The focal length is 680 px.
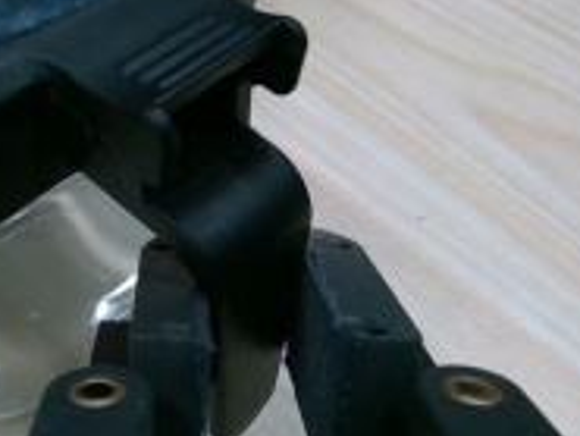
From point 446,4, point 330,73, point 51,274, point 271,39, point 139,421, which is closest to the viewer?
point 139,421

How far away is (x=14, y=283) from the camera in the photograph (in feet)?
0.45

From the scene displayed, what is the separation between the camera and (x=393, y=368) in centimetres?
7.7

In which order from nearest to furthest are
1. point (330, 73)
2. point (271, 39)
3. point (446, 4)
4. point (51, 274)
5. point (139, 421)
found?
point (139, 421) < point (271, 39) < point (51, 274) < point (330, 73) < point (446, 4)

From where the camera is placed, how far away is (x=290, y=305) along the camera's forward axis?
9.6 centimetres

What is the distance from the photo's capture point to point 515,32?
0.765 ft

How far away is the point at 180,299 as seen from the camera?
81mm

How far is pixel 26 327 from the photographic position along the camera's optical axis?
13.4 centimetres

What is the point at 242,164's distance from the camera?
0.09m

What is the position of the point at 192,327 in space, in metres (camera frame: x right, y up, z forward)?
(-0.011, -0.012, 0.075)

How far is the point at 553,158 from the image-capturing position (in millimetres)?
204

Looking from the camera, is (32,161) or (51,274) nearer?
(32,161)

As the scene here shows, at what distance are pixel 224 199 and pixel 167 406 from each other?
26mm

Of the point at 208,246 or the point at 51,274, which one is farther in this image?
the point at 51,274

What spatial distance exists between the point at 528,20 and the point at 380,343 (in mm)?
192

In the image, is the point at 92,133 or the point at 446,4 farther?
the point at 446,4

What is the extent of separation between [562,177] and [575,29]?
6.6cm

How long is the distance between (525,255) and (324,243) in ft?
0.33

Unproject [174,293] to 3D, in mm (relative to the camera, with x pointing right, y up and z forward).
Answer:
(-14, -9, 82)

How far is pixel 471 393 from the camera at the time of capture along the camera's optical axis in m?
0.07

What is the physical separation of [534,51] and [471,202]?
6.9cm

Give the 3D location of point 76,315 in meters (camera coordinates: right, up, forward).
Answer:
(-0.045, -0.021, 0.139)
